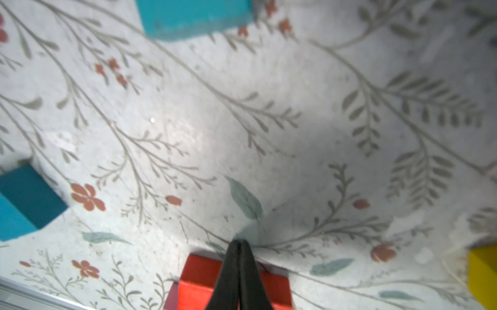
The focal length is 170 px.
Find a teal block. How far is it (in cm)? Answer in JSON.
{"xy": [173, 20], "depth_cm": 4.4}
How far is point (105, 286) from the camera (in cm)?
12.5
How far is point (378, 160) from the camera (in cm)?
6.8
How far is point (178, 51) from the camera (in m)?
0.06
